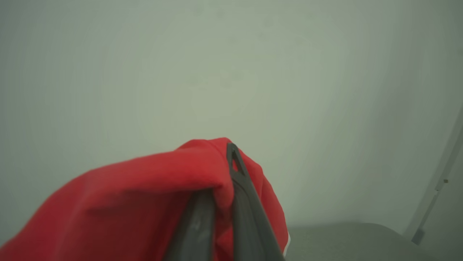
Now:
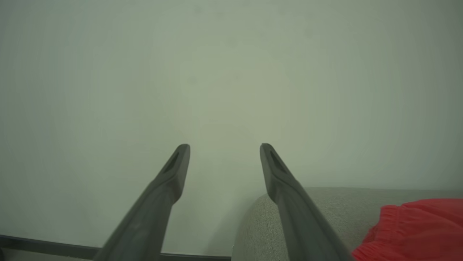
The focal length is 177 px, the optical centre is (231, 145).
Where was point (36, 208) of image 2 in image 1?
out of view
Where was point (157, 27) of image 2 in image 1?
[47, 122]
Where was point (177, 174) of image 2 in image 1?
on the gripper
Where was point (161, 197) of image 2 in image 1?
on the gripper
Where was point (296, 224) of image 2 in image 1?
on the gripper
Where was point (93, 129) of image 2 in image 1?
out of view
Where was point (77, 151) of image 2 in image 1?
out of view
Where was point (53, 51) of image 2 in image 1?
out of view
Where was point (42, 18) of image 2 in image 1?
out of view
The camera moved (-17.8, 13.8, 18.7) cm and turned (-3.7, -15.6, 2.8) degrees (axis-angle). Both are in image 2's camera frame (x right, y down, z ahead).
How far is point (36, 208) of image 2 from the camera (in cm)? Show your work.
Same point in image 1: out of view, so can't triangulate
Depth: about 43.7 cm
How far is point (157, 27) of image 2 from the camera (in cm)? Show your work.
Same point in image 1: (47, 122)
Lens distortion: too large to triangulate
Depth: about 29.3 cm
